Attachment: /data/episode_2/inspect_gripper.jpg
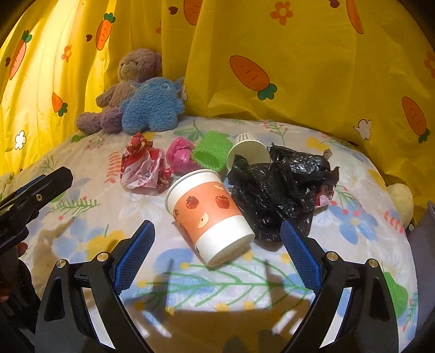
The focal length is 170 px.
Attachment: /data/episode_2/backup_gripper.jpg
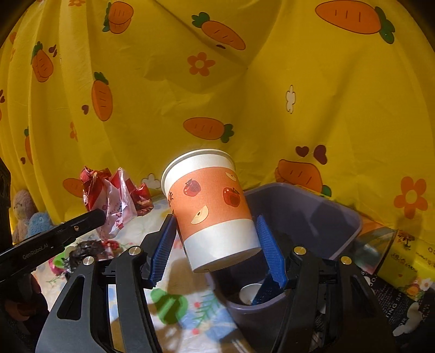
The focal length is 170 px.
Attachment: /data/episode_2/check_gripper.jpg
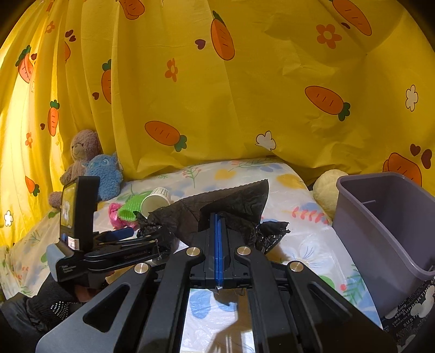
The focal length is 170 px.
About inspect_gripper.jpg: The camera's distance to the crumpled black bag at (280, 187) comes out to 17 centimeters.
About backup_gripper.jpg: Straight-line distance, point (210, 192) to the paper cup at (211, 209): 1 centimeter.
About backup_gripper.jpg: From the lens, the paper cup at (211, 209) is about 10 centimeters away.
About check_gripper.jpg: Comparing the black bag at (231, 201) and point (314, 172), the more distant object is point (314, 172).
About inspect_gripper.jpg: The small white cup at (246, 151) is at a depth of 24 centimeters.
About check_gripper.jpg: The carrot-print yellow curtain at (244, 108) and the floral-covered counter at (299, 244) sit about 33 centimeters from each other.
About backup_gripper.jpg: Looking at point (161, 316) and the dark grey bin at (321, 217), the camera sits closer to point (161, 316).
